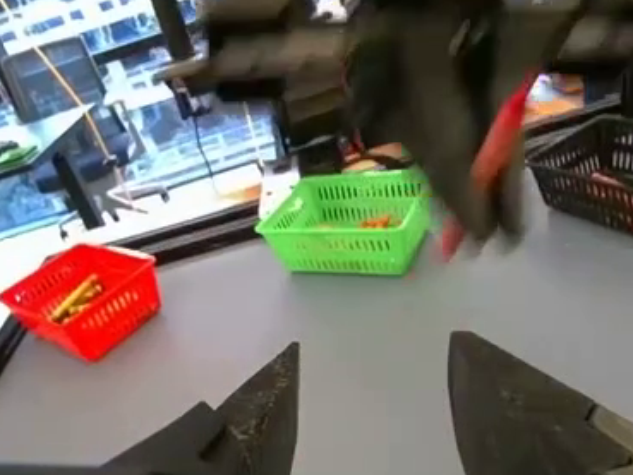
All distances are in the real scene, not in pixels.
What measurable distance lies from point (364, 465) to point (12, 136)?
87.16 inches

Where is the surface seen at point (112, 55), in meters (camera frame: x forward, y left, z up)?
(3.070, 1.121, 0.995)

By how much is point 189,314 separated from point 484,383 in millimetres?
487

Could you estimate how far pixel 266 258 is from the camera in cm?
60.4

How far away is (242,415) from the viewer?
7.0 centimetres

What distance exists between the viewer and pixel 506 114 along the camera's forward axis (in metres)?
0.19

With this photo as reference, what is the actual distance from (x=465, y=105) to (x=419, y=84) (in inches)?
0.82

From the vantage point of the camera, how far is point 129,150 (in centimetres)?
311.8

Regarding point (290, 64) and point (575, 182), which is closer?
point (290, 64)

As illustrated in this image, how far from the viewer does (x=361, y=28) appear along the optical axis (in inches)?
7.82

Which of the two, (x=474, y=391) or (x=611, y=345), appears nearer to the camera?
(x=474, y=391)

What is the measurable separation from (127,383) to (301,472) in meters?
0.20

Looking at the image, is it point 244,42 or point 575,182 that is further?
point 575,182

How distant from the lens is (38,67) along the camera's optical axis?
2.97m

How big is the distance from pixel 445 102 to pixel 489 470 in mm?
141

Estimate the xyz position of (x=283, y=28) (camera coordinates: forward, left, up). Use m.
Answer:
(0.200, 0.012, 0.074)

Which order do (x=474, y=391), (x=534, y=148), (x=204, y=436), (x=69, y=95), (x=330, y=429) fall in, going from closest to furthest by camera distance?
(x=204, y=436) < (x=474, y=391) < (x=330, y=429) < (x=534, y=148) < (x=69, y=95)

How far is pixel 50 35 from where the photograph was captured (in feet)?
9.74

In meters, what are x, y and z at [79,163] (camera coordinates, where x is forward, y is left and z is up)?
(2.276, 0.972, 0.301)

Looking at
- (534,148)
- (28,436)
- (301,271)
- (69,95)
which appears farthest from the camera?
(69,95)

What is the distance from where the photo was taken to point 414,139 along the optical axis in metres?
0.20

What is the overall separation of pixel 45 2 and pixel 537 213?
312.0cm

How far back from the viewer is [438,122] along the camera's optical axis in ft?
0.63
